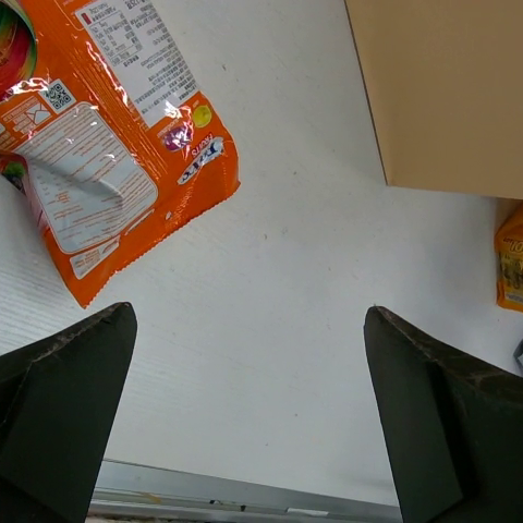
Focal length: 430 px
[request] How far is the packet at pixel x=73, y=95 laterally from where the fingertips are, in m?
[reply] Left by 0.084 m.
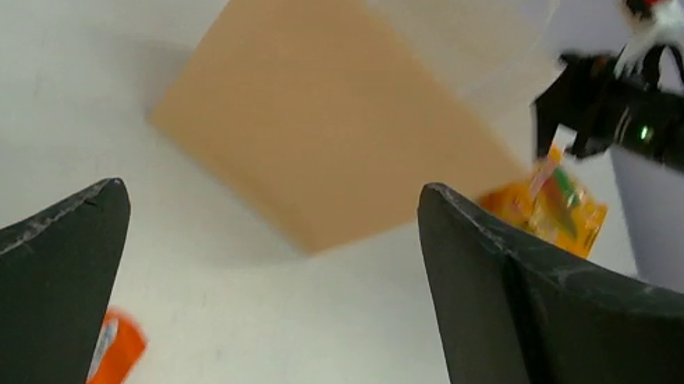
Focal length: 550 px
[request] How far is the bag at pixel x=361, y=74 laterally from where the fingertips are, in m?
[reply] Right by 0.048 m.
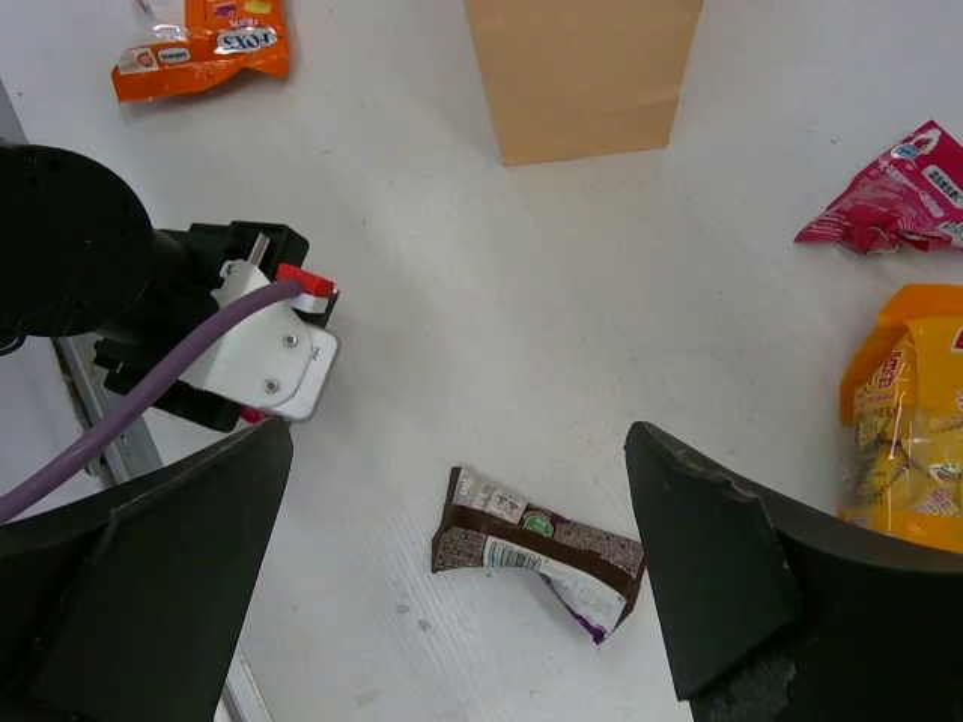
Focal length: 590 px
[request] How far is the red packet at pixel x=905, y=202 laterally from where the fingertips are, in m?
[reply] Right by 0.246 m.
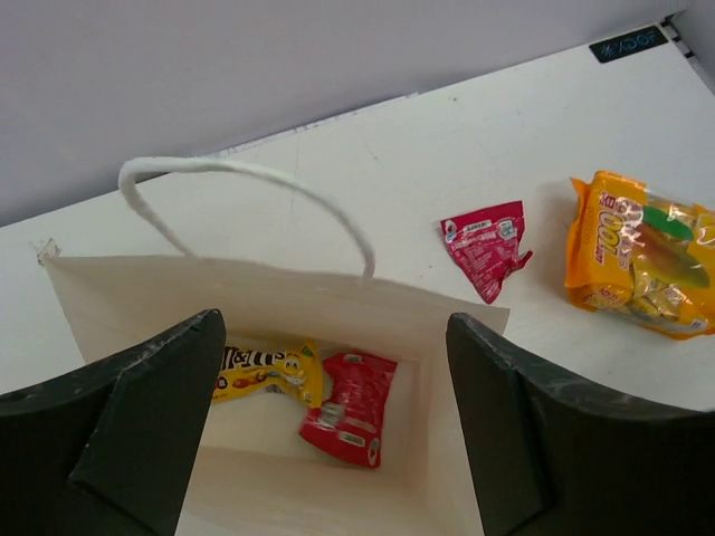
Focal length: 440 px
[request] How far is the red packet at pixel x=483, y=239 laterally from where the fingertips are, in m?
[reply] Right by 0.148 m.
